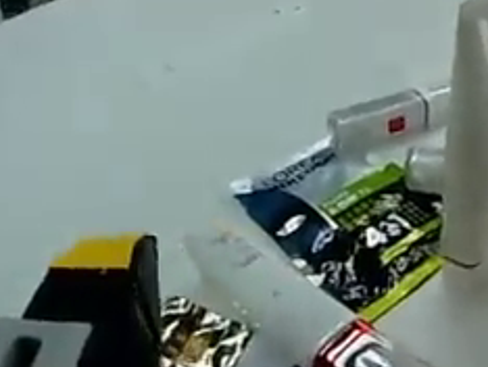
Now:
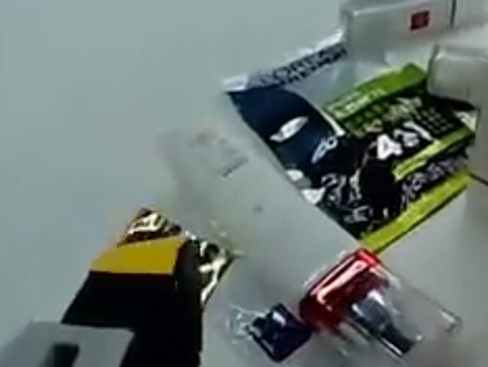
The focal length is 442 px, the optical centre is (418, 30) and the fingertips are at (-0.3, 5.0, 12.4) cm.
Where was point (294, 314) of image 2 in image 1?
out of view
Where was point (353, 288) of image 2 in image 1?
[352, 348]
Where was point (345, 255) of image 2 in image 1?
[344, 324]
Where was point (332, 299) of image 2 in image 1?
[336, 357]
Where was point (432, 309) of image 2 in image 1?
[414, 362]
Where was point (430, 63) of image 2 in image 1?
[407, 163]
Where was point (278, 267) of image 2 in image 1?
[292, 337]
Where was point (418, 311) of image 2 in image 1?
[403, 363]
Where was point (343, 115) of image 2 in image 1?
[335, 212]
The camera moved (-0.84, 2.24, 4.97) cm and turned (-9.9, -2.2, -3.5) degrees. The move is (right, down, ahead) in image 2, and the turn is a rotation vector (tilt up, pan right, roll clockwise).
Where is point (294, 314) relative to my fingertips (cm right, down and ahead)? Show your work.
In image 1: out of view, so can't triangulate
Estimated depth ≈ 14.0 cm
Right of the camera ≈ -4.8 cm
Down from the camera ≈ 11.0 cm
From the fingertips = (right, down, depth) - fingertips = (-4.8, 11.0, 14.0) - (-0.3, 5.0, 12.4) = (-4.5, 6.0, 1.6) cm
Would the fingertips close on that exact spot? no
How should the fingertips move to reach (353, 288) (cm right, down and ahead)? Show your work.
In image 1: (352, 348)
Lens distortion: too large to triangulate
Estimated depth ≈ 14.2 cm
Right of the camera ≈ -2.4 cm
Down from the camera ≈ 9.6 cm
From the fingertips = (right, down, depth) - fingertips = (-2.4, 9.6, 14.2) - (-0.3, 5.0, 12.4) = (-2.1, 4.6, 1.8) cm
Would the fingertips close on that exact spot? no
